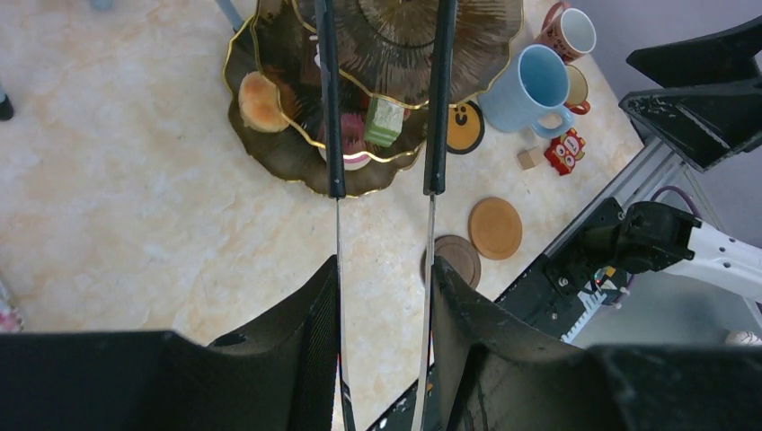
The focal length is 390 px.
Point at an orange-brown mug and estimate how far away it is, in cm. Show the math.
Pixel: (578, 103)
Edges: (577, 68), (577, 114)
Size in the image = 114 - 68 = 46 px
True size ≈ 6.9 cm
Depth = focal length * true size / size in the image = 390 * 6.9 / 46 = 58.5 cm
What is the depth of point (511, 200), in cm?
58.1
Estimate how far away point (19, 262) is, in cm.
35.9
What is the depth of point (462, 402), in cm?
8.5
